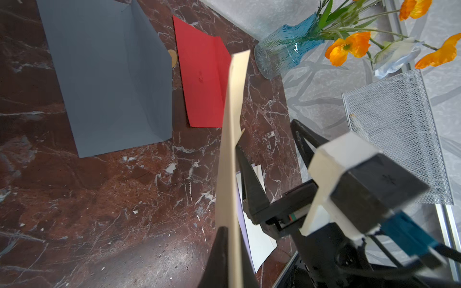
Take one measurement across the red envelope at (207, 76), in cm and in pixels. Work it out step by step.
Physical span ≈ 21.9 cm
Edge pixels: (201, 31), (214, 127)
Span in pixels = sqrt((214 - 201)^2 + (127 - 31)^2) = 97 px
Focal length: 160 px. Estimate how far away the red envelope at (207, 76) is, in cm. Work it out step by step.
Distance from the camera = focal length * physical span / span in pixels = 160 * 21.9 / 97 = 36.1 cm
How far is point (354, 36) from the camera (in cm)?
30.8
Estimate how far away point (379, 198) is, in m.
0.08
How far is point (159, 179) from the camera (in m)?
0.26
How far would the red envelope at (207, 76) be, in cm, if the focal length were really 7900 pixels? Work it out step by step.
Distance from the camera = focal length * physical span / span in pixels = 7900 * 21.9 / 97 = 1783.6 cm
